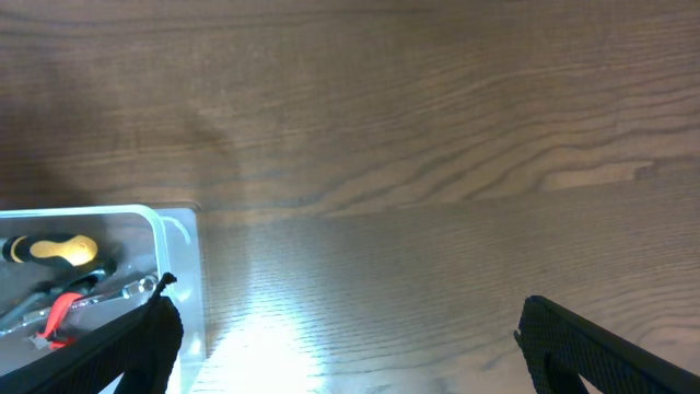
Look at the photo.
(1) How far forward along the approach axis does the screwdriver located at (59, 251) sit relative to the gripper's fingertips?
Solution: 0.193 meters.
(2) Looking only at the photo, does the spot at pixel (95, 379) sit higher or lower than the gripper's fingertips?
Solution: Lower.
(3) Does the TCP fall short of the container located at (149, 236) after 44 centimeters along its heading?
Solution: No.
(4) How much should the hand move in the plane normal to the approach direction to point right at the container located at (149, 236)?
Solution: Left: 0.197 meters, down: 0.111 meters.
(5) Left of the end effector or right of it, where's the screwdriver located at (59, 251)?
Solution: Left.
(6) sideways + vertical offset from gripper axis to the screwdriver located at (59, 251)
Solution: Left: 0.260 meters, down: 0.106 meters.
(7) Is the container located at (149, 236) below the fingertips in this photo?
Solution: No.
